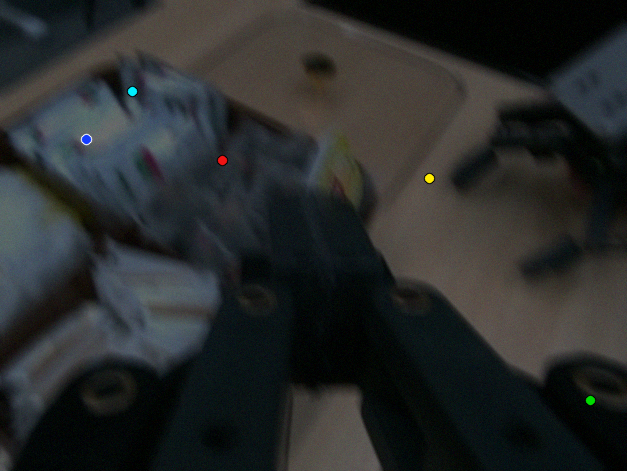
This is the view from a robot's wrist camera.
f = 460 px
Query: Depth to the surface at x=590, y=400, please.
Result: ~59 mm.
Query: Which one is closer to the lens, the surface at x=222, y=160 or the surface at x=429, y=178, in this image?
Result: The surface at x=222, y=160.
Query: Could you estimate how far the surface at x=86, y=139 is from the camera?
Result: ~315 mm.
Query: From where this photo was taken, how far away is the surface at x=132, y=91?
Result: ~351 mm.
